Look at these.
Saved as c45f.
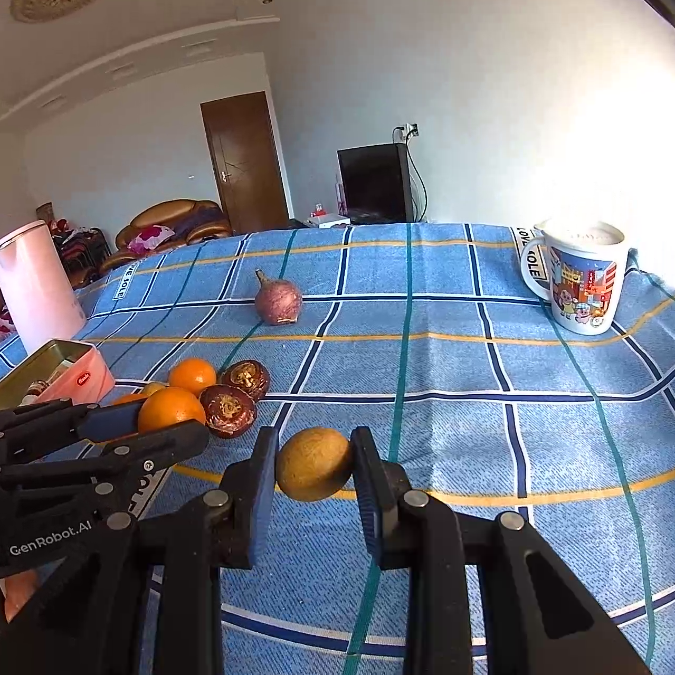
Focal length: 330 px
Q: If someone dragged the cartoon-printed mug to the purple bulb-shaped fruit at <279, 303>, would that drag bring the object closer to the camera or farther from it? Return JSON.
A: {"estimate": "farther"}
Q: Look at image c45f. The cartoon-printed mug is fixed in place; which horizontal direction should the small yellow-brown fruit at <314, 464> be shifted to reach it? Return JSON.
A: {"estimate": "right"}
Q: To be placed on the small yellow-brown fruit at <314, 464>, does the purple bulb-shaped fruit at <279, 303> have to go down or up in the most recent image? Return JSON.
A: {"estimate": "down"}
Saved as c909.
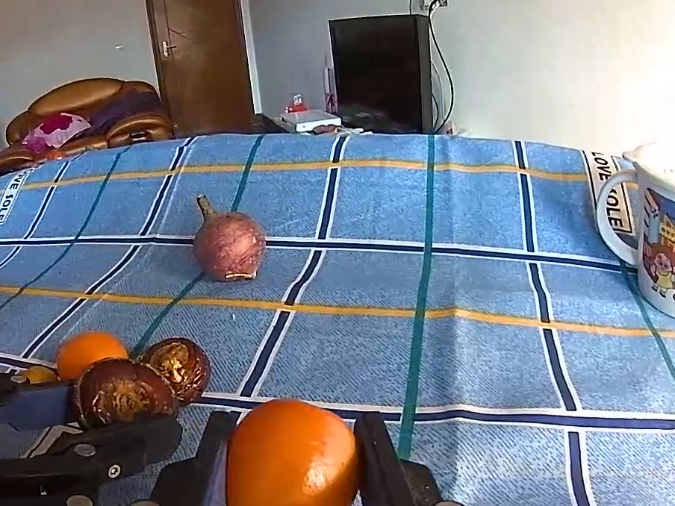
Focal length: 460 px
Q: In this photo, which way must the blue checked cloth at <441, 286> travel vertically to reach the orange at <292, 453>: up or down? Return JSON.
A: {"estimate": "down"}
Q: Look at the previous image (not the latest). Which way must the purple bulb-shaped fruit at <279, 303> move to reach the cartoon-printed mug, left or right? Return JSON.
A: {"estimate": "right"}
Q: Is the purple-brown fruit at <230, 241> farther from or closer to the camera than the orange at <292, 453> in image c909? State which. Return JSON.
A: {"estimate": "farther"}
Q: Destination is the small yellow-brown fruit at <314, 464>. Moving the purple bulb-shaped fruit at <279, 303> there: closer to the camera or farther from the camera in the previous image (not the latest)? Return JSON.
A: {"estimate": "closer"}
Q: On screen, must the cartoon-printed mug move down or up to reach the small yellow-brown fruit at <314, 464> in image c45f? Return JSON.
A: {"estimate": "down"}
